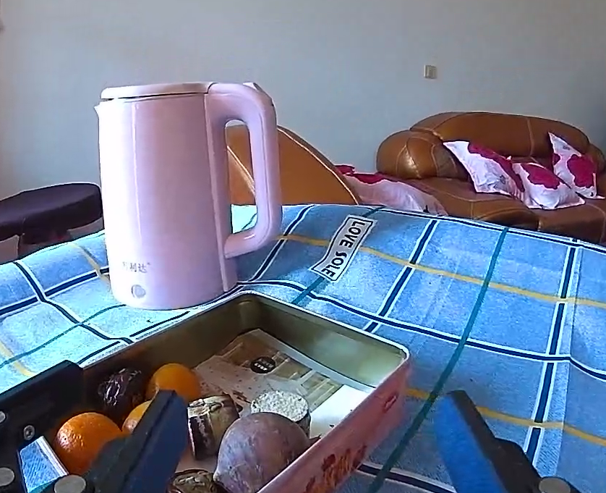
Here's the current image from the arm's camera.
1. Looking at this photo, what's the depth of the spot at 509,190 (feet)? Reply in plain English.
Looks like 7.0 feet.
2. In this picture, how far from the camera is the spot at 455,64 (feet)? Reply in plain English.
Roughly 8.8 feet from the viewpoint.
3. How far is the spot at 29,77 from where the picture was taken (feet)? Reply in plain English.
I'd say 6.0 feet.
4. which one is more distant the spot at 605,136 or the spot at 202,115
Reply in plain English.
It's the spot at 605,136.
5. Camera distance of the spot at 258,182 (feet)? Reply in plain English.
The depth is 1.4 feet.
